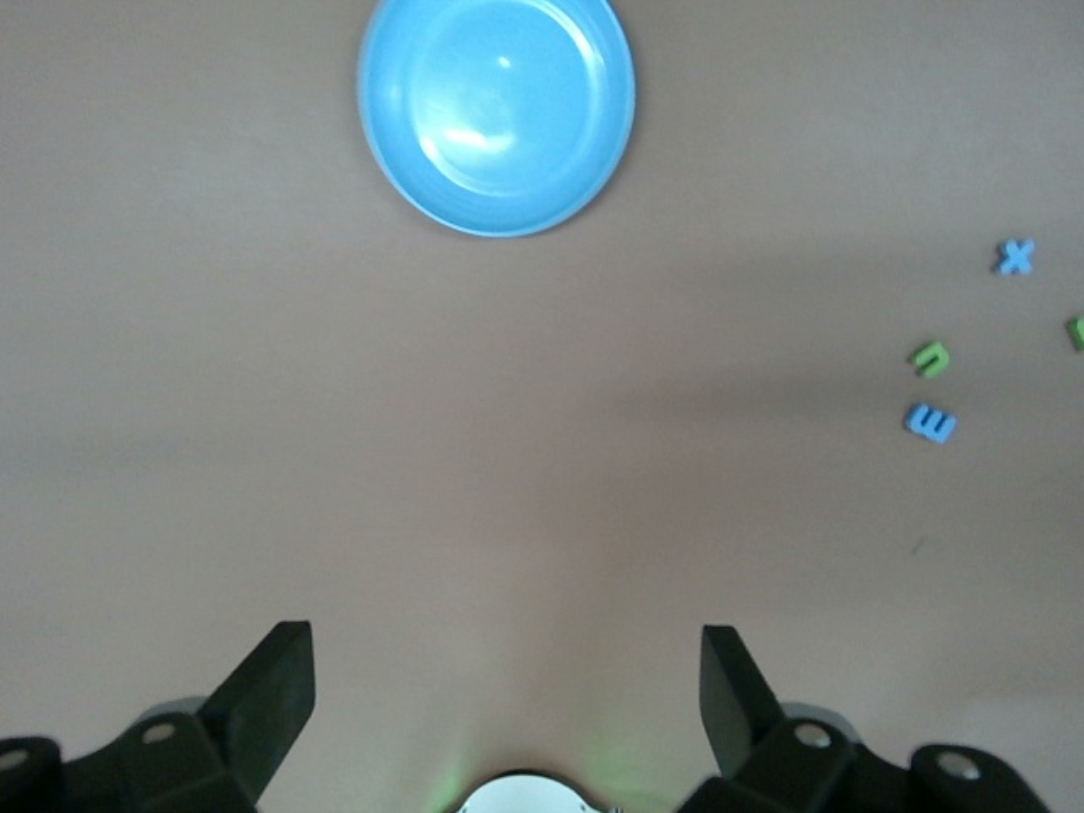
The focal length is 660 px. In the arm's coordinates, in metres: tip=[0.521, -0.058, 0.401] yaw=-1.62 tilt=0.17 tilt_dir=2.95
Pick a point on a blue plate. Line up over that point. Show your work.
Blue plate: pixel (498, 102)
Where the gripper would land: (546, 363)
Gap right in the image ≈ -0.032 m
Gap up in the image ≈ 0.205 m
Image right, in the arm's axes = (cos(yaw), sin(yaw)) = (cos(-1.62), sin(-1.62)) = (-0.049, -0.999)
Image up, in the arm's axes = (-sin(yaw), cos(yaw)) = (0.999, -0.049)
Move = gap right × image right + gap up × image up = -0.032 × (-0.049, -0.999) + 0.205 × (0.999, -0.049) = (0.206, 0.022) m
Target = tip + move = (0.521, -0.058) + (0.206, 0.022) = (0.727, -0.036) m
Length of the move = √(0.206² + 0.022²) = 0.207 m
Lined up to begin with (within 0.02 m)? 0.207 ≥ 0.02, so no
